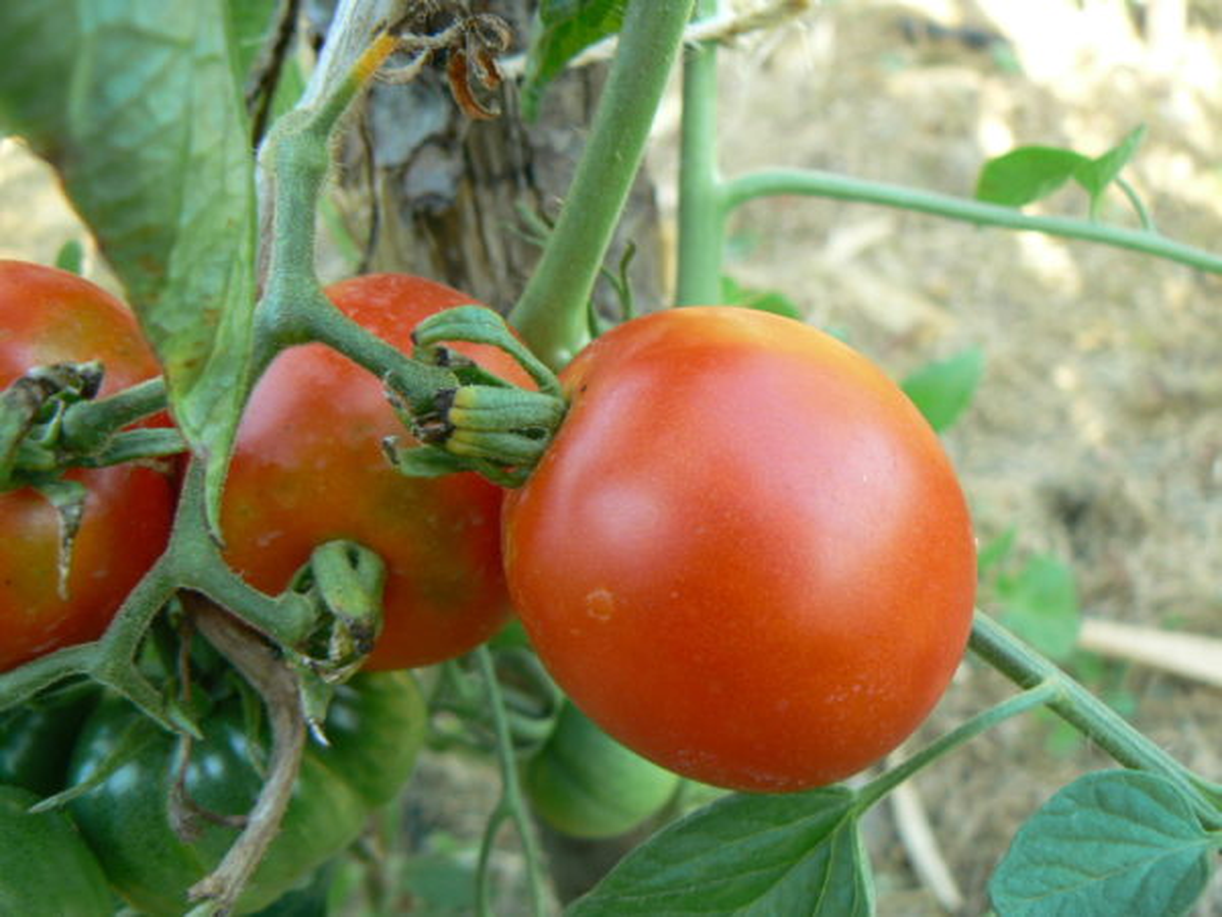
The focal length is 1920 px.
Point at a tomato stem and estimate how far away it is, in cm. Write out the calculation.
Location: (956, 740)
Edges: (856, 803), (1053, 681)
Span in the image = sqrt((1053 - 856)^2 + (803 - 681)^2) = 232 px
True span ≈ 3.2 cm
Distance = focal length * true span / span in the image = 1920 * 3.2 / 232 = 26.5 cm
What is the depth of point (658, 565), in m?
0.233
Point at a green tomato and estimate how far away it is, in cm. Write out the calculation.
Location: (593, 781)
Edges: (532, 759), (662, 805)
Span in the image = sqrt((662 - 532)^2 + (805 - 759)^2) = 138 px
True span ≈ 2.9 cm
Distance = focal length * true span / span in the image = 1920 * 2.9 / 138 = 40.3 cm
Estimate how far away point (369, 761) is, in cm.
31.1
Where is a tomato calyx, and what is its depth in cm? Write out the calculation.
Location: (477, 404)
Edges: (471, 306), (481, 473)
Span in the image = sqrt((481 - 471)^2 + (473 - 306)^2) = 167 px
True span ≈ 2.1 cm
Distance = focal length * true span / span in the image = 1920 * 2.1 / 167 = 24.1 cm
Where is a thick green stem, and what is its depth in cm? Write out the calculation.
Location: (1082, 708)
Edges: (972, 626), (1216, 810)
Span in the image = sqrt((1216 - 972)^2 + (810 - 626)^2) = 306 px
True span ≈ 4.3 cm
Distance = focal length * true span / span in the image = 1920 * 4.3 / 306 = 27.0 cm
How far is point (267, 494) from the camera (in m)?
0.254
